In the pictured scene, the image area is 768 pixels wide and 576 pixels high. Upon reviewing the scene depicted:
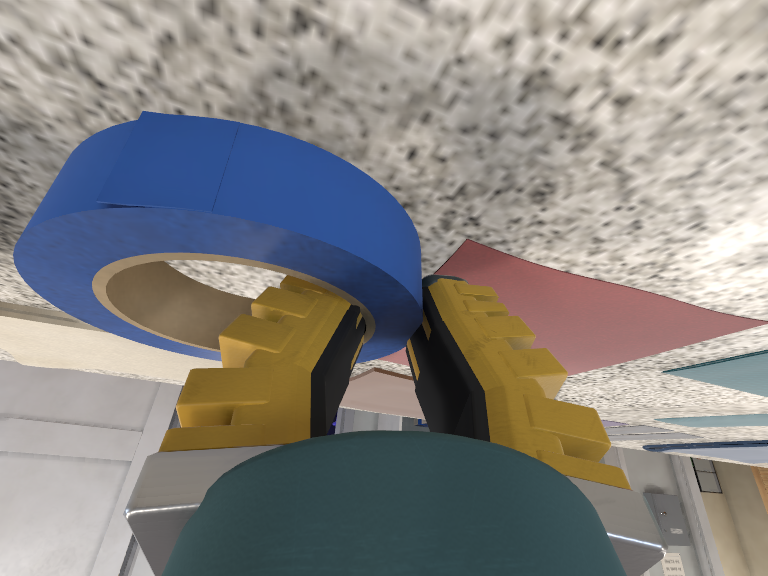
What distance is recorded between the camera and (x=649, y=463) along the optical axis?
319.0cm

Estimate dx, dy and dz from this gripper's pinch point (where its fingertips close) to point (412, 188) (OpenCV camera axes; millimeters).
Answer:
(9, -51, 20)

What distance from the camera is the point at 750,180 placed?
0.12m

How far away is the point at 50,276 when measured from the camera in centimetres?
8.9

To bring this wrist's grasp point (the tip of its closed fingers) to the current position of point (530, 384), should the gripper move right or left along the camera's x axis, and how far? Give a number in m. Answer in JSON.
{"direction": "right", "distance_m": 0.031}

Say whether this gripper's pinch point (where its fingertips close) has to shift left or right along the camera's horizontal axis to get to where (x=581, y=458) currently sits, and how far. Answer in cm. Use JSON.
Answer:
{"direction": "right", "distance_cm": 3.8}

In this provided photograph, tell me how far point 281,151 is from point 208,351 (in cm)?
10.0

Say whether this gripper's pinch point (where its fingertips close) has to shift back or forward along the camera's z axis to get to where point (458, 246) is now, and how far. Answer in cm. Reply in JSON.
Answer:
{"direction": "forward", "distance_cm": 5.2}

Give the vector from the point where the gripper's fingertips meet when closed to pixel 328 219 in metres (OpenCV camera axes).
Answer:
(-0.014, -0.027, -0.042)

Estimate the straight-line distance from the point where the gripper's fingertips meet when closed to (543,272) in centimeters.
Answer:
10.6

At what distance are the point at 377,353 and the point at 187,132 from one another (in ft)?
0.32

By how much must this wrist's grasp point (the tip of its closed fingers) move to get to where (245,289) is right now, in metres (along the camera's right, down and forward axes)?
(-0.092, -0.012, 0.112)

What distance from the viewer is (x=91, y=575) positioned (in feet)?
5.21

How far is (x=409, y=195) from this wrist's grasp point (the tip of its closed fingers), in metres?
0.06

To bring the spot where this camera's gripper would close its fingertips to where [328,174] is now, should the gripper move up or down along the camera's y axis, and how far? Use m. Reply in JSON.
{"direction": "up", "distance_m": 0.039}

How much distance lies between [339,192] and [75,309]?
0.305 feet

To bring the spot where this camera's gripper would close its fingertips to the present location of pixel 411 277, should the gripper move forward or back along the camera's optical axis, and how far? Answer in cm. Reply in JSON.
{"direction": "back", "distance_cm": 2.2}

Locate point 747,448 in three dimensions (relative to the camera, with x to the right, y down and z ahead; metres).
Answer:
(0.639, 0.282, 0.620)

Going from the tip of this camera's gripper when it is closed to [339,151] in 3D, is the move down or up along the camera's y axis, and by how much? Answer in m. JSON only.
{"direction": "up", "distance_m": 0.061}

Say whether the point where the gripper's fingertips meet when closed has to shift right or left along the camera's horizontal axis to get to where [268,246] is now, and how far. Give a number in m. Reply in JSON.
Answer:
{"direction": "left", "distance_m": 0.026}
